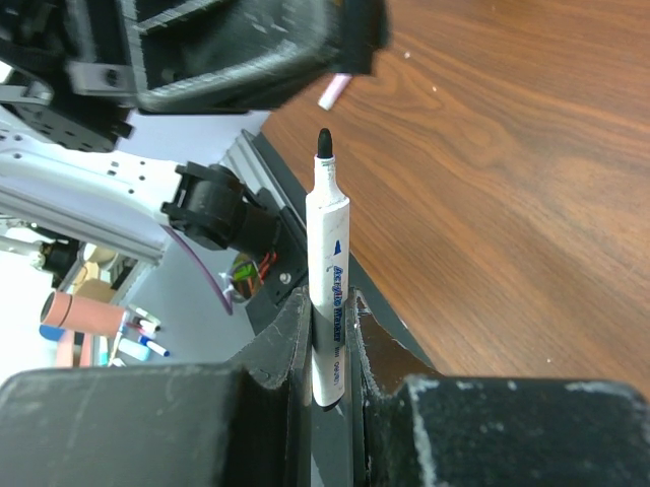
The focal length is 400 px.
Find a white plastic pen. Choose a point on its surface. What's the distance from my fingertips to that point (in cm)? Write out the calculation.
Where the fingertips would meet: at (329, 297), depth ≈ 14.9 cm
White plastic pen: at (328, 205), depth ≈ 11.2 cm
Forward = object depth - fingertip depth = 11.2 - 14.9 = -3.7 cm
Right of the fingertips ≈ 0.0 cm
Down from the fingertips ≈ -3.0 cm
Straight-line distance = sqrt(forward^2 + right^2 + down^2) = sqrt((-3.7)^2 + 0.0^2 + (-3.0)^2) = 4.8 cm
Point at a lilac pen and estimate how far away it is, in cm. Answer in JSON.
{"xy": [143, 340], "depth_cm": 68.9}
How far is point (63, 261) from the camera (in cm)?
135.1
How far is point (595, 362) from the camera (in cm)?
25.6
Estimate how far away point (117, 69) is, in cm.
13.4
